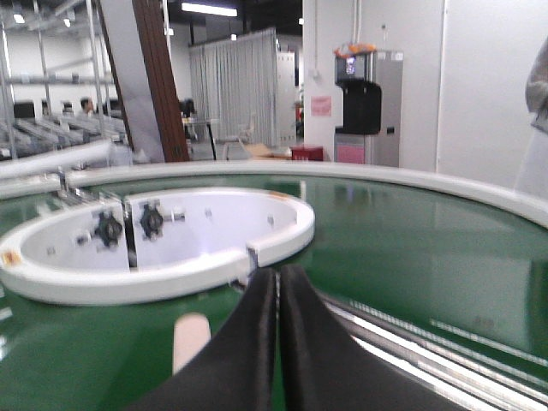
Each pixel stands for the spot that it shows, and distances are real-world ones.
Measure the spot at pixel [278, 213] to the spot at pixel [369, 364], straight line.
99.7 cm

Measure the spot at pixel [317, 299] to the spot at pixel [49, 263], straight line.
94.3 cm

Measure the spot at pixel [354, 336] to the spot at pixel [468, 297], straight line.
20.5 cm

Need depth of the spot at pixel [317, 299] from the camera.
9.5 cm

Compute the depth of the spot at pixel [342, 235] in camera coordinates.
91.4 cm

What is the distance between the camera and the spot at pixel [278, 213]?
106.8 cm

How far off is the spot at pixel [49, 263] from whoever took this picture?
89.4 cm

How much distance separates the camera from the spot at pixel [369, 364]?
7.1 cm

